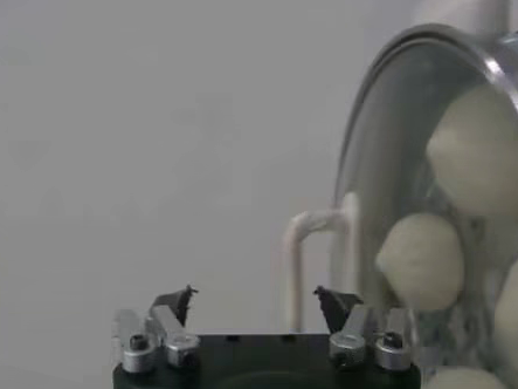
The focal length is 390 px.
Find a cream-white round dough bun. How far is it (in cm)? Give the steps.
Position in the image: (421, 258)
Edge pixels: (398, 221), (453, 302)
Size in pixels = √((453 - 398)² + (302 - 221)²) = 98 px
Actual size ≈ 6.6 cm
Depth = focal length × actual size / size in pixels = 390 × 6.6 / 98 = 26.3 cm
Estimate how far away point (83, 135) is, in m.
0.510
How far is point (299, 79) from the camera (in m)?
0.508
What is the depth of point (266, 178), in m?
0.511
